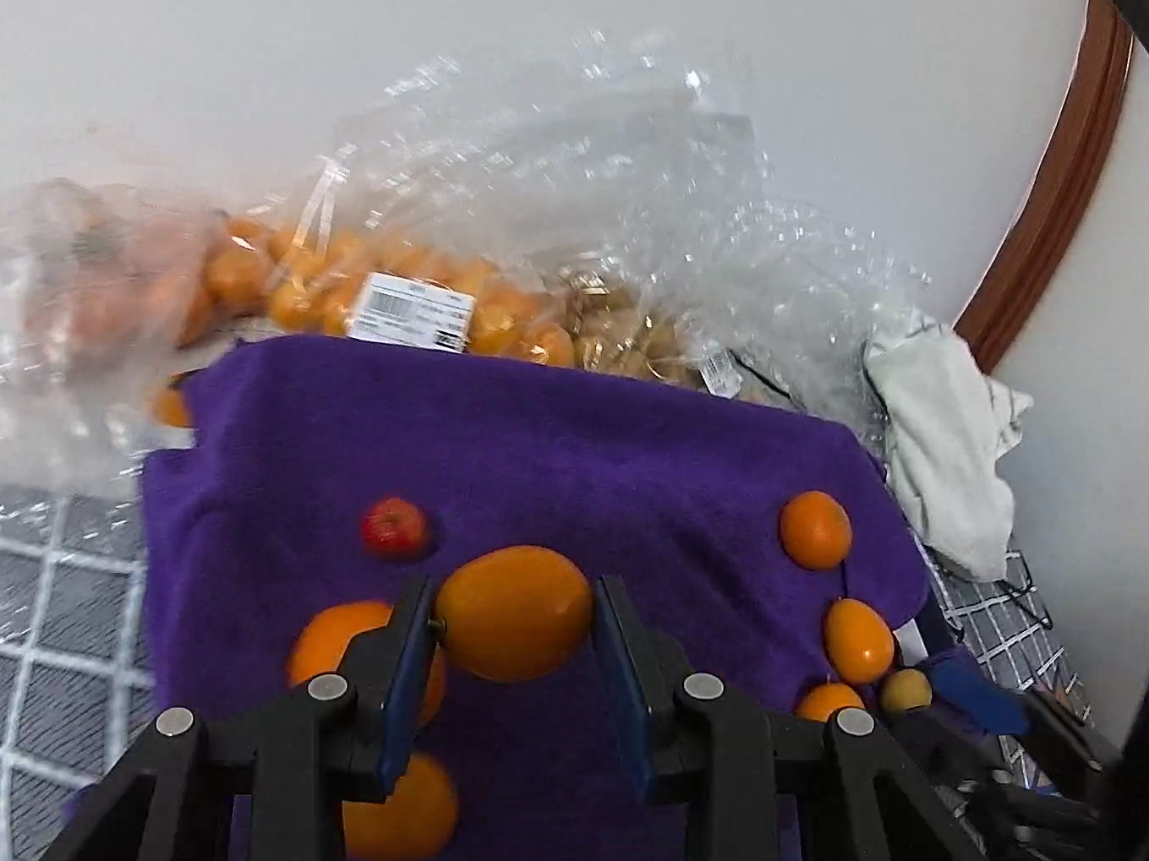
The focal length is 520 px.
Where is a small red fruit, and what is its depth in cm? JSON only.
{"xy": [396, 527], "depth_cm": 17.1}
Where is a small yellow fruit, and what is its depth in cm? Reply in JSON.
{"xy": [907, 690], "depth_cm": 16.6}
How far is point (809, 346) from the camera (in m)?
0.34
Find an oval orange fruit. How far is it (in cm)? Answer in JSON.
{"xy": [514, 612], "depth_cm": 10.4}
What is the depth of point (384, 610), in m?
0.13
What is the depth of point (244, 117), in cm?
23.5
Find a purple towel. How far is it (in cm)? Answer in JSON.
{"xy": [565, 444], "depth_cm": 23.4}
